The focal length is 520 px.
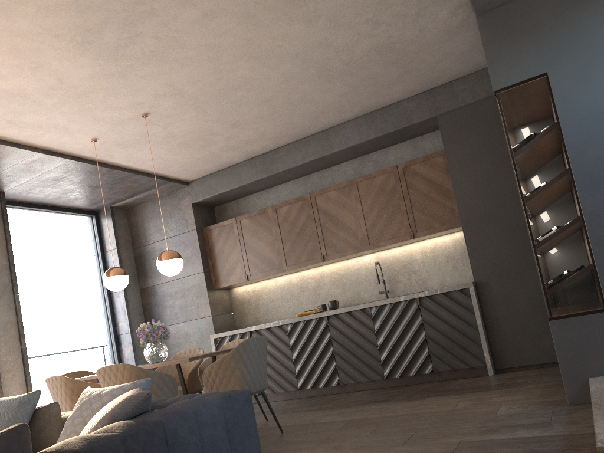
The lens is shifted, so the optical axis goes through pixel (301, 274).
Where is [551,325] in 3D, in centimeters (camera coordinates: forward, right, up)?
(348, 167, -34)

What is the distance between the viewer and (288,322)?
6.26 m

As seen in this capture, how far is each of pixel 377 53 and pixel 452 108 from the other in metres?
1.28

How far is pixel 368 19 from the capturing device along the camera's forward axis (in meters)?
4.01

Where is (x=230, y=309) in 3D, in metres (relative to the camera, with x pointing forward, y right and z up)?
(7.35, -1.00, -0.50)

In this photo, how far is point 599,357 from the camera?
132 inches

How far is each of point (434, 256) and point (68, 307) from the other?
4.66 m

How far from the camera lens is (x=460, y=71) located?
17.3ft

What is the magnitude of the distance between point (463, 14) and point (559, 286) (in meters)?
2.34

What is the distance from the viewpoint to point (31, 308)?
6299 mm

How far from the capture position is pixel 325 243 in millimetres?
6303

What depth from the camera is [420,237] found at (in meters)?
5.78

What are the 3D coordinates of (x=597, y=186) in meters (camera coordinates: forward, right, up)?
(3.35, 1.90, 0.56)

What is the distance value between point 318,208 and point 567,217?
332 cm

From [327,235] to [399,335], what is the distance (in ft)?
4.96

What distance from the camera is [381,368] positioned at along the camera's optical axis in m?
5.75

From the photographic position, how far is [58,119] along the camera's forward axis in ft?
15.2

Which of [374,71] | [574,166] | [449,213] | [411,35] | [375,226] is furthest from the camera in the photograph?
[375,226]

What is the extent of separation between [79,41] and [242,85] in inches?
58.3

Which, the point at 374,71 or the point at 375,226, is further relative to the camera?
the point at 375,226

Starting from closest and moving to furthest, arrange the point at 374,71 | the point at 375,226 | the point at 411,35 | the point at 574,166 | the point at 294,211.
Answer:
the point at 574,166 → the point at 411,35 → the point at 374,71 → the point at 375,226 → the point at 294,211

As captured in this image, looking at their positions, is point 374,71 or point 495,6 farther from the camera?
point 374,71

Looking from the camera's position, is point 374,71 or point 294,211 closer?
point 374,71
